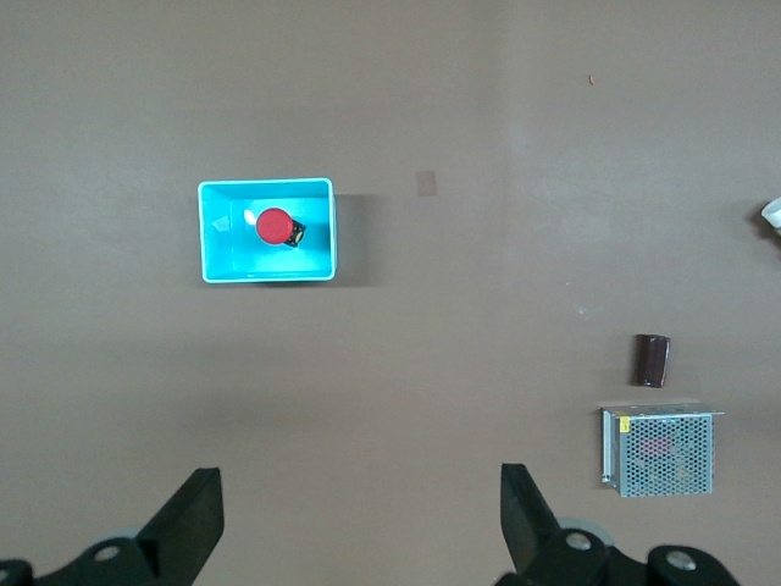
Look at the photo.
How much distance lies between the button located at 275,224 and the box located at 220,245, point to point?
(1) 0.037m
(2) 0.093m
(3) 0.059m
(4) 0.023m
(2)
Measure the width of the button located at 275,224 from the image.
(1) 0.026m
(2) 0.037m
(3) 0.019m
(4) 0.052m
(2)
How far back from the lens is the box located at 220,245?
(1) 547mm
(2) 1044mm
(1)
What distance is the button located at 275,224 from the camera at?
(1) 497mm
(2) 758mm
(1)
